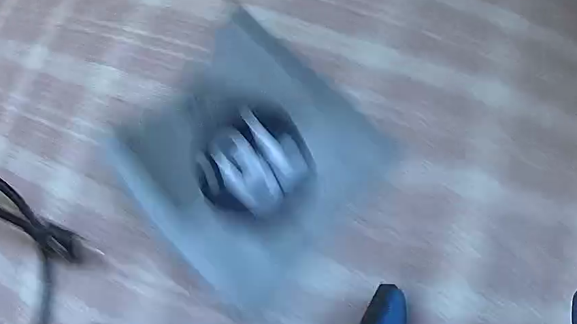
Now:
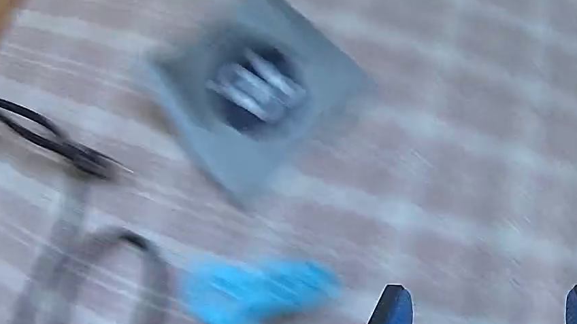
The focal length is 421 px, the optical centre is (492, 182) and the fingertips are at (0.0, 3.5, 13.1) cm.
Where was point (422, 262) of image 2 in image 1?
out of view
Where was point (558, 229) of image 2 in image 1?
out of view
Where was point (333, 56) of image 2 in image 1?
[343, 114]
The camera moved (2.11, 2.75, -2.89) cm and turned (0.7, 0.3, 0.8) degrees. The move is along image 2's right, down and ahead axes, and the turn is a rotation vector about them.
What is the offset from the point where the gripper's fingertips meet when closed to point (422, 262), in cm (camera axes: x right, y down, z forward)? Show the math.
Same point in image 1: out of view, so can't triangulate
Depth by eye: about 15.5 cm
Right of the camera = (x - centre x) * depth / focal length = (422 - 492) * 15.5 / 421 = -2.6 cm
Down from the camera = (y - centre y) * depth / focal length = (262 - 182) * 15.5 / 421 = 2.9 cm
From the fingertips = (right, down, depth) - fingertips = (-2.6, 2.9, 15.5) - (0.0, 3.5, 13.1) = (-2.6, -0.6, 2.4) cm
Between the fingers? no
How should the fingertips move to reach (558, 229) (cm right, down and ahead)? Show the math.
Same point in image 1: out of view, so can't triangulate
Depth by eye: about 18.2 cm
Right of the camera = (x - centre x) * depth / focal length = (558 - 492) * 18.2 / 421 = 2.9 cm
Down from the camera = (y - centre y) * depth / focal length = (229 - 182) * 18.2 / 421 = 2.0 cm
From the fingertips = (right, down, depth) - fingertips = (2.9, 2.0, 18.2) - (0.0, 3.5, 13.1) = (2.9, -1.5, 5.1) cm
Between the fingers? no
